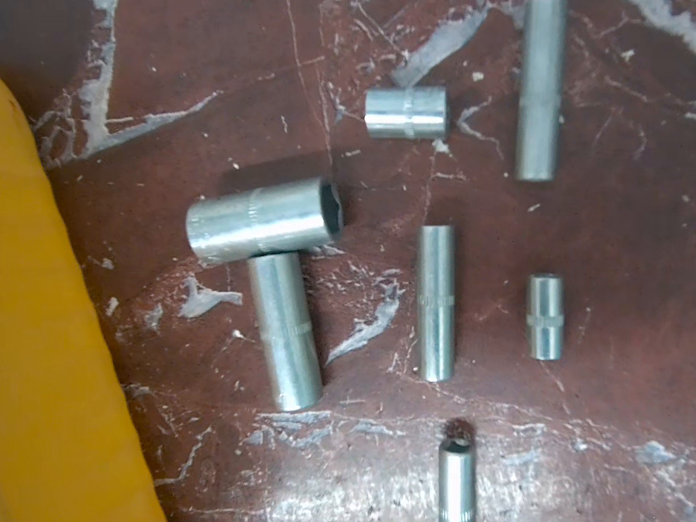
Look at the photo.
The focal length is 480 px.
Measuring horizontal pixel position from the image's left edge, is the long socket seen at column 437, row 234 farther from that edge than the slim steel socket seen at column 277, row 275?
(1) no
(2) yes

(2)

Suppose a caption reads 'the slim steel socket seen at column 277, row 275 appears on the right side of the long socket seen at column 437, row 234'. Is the caption in error?
(1) yes
(2) no

(1)

